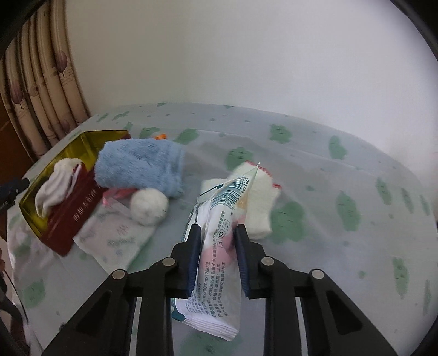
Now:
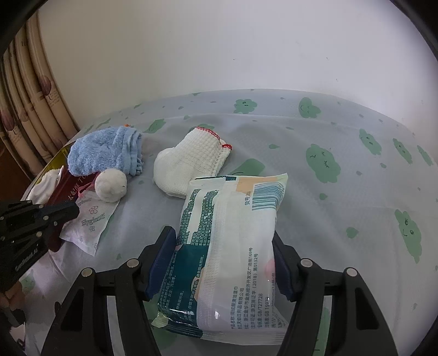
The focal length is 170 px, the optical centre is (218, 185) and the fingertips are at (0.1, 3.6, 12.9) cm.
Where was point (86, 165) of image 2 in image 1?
[121, 180]
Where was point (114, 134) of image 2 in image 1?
[156, 148]
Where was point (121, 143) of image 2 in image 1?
[165, 162]
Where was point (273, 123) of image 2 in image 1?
[309, 162]
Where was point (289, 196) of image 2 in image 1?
[322, 241]
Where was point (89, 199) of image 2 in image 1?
[117, 212]
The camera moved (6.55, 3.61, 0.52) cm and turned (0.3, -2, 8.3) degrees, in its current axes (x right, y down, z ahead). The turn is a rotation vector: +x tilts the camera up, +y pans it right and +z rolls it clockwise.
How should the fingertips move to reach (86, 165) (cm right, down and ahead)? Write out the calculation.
Match in image 1: (121, 180)
Lens distortion: too large to triangulate
Depth by eye ≈ 16.8 cm
Right of the camera ≈ -17.0 cm
Down from the camera ≈ -2.6 cm
Offset = (right, down, depth) − fingertips = (-17.0, -2.6, 16.8) − (0.1, 3.6, 12.9) = (-17.1, -6.2, 3.9) cm
Between the fingers? no
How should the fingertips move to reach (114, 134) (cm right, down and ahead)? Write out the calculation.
Match in image 1: (156, 148)
Lens distortion: too large to triangulate
Depth by eye ≈ 18.8 cm
Right of the camera ≈ -13.9 cm
Down from the camera ≈ -6.9 cm
Offset = (right, down, depth) − fingertips = (-13.9, -6.9, 18.8) − (0.1, 3.6, 12.9) = (-14.0, -10.5, 5.9) cm
Between the fingers? no
